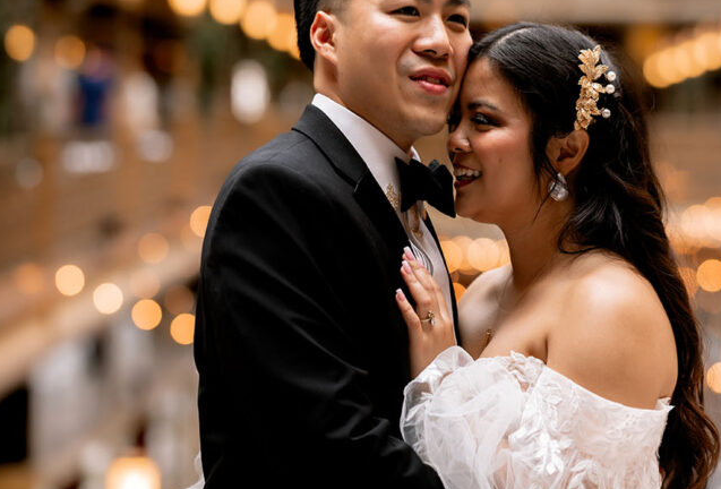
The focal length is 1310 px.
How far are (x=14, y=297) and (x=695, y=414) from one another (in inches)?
280

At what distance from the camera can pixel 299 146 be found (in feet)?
8.77

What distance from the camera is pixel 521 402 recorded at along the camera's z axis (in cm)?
266

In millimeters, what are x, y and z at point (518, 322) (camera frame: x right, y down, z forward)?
(355, 173, 2935)

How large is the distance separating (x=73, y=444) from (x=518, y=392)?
1282 cm

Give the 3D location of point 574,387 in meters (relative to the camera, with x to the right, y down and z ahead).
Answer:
(0.43, 0.29, 2.65)

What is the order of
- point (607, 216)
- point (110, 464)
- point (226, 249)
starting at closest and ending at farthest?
1. point (226, 249)
2. point (607, 216)
3. point (110, 464)

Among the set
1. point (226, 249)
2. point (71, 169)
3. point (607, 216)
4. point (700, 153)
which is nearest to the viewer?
point (226, 249)

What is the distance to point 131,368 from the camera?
1841 centimetres

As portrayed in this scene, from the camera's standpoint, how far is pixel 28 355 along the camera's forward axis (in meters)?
9.08

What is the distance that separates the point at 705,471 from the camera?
3224 mm

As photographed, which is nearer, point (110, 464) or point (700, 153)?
point (110, 464)

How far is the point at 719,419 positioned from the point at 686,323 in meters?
0.62

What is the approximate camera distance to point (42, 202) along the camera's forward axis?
1025 centimetres

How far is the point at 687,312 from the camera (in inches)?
118

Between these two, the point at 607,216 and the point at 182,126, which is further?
the point at 182,126

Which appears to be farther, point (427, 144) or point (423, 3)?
point (427, 144)

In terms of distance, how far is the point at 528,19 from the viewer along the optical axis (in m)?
3.24

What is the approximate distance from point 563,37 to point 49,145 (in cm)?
778

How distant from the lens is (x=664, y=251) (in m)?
3.00

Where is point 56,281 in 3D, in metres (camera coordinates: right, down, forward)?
(-2.42, 0.29, 10.53)

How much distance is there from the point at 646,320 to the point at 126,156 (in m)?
11.2

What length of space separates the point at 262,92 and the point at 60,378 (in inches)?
371
